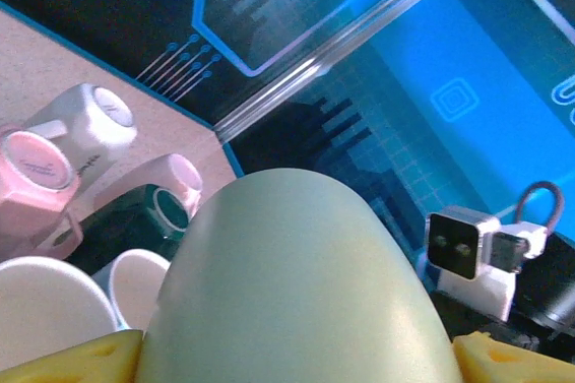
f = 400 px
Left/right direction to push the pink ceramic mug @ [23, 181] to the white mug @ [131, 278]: right.
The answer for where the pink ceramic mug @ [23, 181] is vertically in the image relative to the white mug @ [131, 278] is up.
